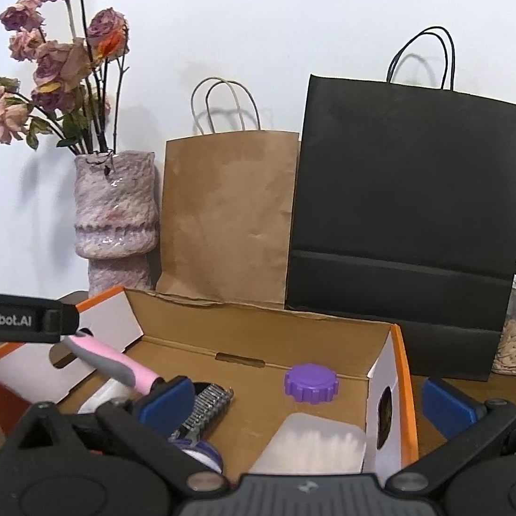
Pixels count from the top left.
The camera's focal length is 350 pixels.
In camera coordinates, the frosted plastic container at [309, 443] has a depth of 21.8 cm.
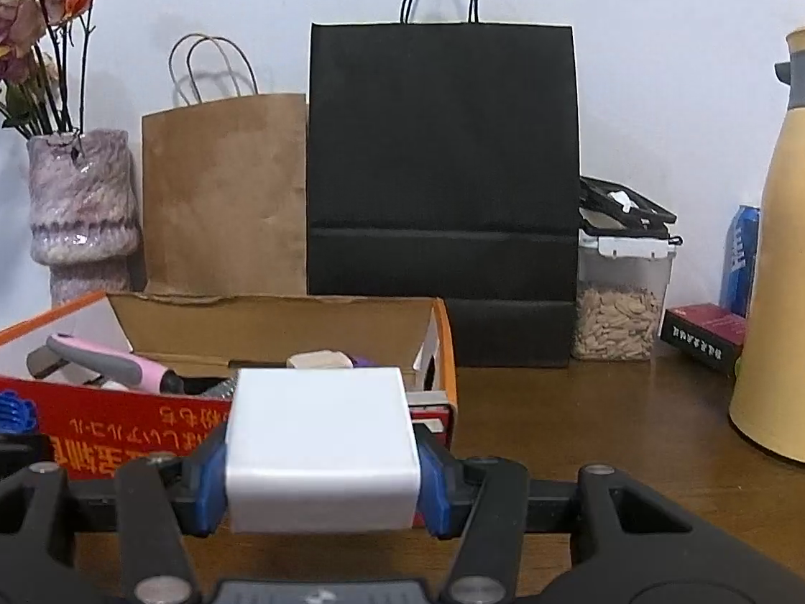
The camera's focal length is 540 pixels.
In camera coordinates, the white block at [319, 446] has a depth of 12.4 cm.
